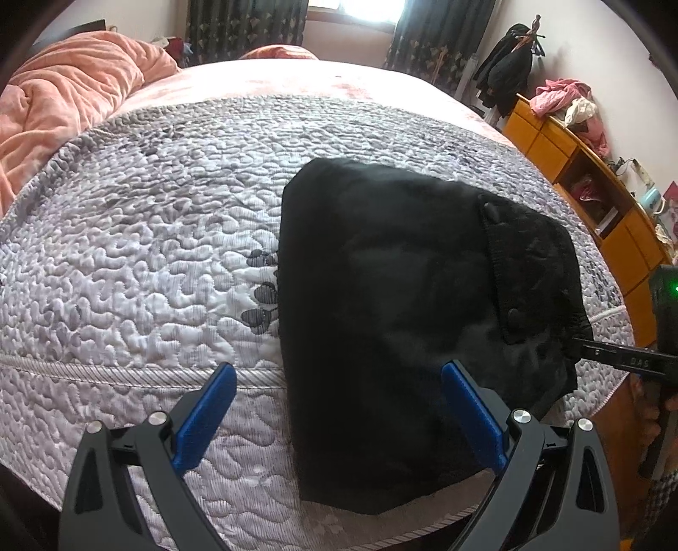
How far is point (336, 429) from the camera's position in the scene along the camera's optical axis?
0.409 ft

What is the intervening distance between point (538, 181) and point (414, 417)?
2.339 feet

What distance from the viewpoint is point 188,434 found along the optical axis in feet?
0.22

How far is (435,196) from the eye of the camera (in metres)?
0.17

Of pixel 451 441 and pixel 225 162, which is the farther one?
pixel 225 162

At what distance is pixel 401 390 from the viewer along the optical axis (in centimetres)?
12.6

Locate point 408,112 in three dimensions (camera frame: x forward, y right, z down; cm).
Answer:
(48.6, 16.4, -40.7)

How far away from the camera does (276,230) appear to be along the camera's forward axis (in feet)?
0.74

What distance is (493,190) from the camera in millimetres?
362

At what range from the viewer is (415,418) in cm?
12.0

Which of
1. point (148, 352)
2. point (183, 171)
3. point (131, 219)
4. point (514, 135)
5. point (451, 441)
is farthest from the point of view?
point (514, 135)

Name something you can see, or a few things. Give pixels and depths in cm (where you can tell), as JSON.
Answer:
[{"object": "quilted bed", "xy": [140, 263], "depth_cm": 18.5}, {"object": "black pants", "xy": [394, 305]}]

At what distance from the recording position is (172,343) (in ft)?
0.53

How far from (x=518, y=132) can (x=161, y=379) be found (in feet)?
8.07

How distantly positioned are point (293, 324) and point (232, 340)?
2.18 inches

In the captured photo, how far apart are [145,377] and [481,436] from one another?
0.676 feet

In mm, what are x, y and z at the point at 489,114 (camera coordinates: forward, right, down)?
(1797, 1478, -1699)

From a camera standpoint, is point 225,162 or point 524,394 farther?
point 225,162
